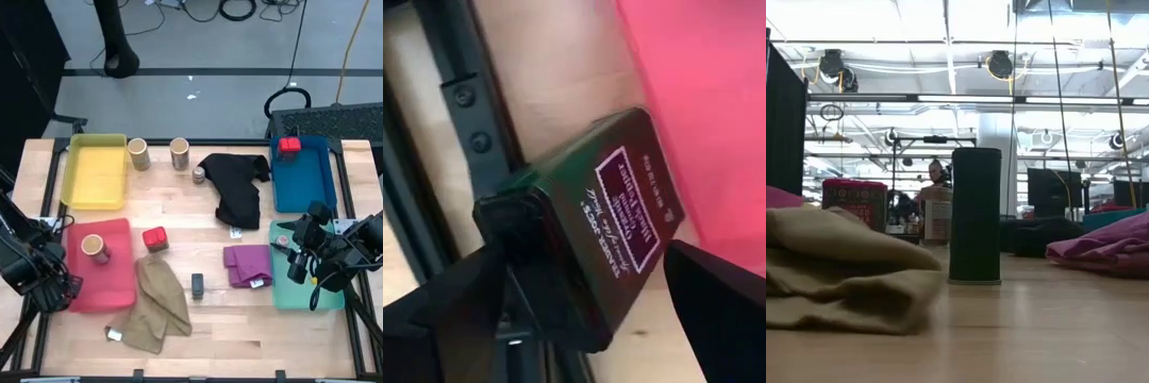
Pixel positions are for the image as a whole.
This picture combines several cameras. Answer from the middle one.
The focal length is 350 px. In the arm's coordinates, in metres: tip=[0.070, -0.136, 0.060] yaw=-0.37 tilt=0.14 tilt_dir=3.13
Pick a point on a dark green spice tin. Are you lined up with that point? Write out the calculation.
Dark green spice tin: pixel (607, 240)
Where the gripper would land: (582, 255)
Offset right in the picture ≈ 0.008 m
Offset up in the picture ≈ 0.003 m
Picture right, in the arm's axes = (cos(yaw), sin(yaw)) = (cos(-0.37), sin(-0.37)) = (0.932, -0.362)
Picture up, in the arm's axes = (-sin(yaw), cos(yaw)) = (0.362, 0.932)
Move = offset right × picture right + offset up × picture up = 0.008 × (0.932, -0.362) + 0.003 × (0.362, 0.932) = (0.009, 0.000) m
Target = tip + move = (0.070, -0.136) + (0.009, 0.000) = (0.079, -0.136) m
Length of the move = √(0.009² + 0.000²) = 0.009 m
Lined up (within 0.02 m)? 0.009 < 0.02, so yes
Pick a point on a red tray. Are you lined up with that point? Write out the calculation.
Red tray: pixel (761, 117)
Where the gripper would land: (582, 255)
Offset right in the picture ≈ 0.077 m
Offset up in the picture ≈ 0.031 m
Picture right, in the arm's axes = (cos(yaw), sin(yaw)) = (cos(-0.37), sin(-0.37)) = (0.932, -0.362)
Picture up, in the arm's axes = (-sin(yaw), cos(yaw)) = (0.362, 0.932)
Move = offset right × picture right + offset up × picture up = 0.077 × (0.932, -0.362) + 0.031 × (0.362, 0.932) = (0.083, 0.001) m
Target = tip + move = (0.070, -0.136) + (0.083, 0.001) = (0.153, -0.135) m
Length of the move = √(0.083² + 0.001²) = 0.083 m
Lined up (within 0.02 m)? 0.083 ≥ 0.02, so no
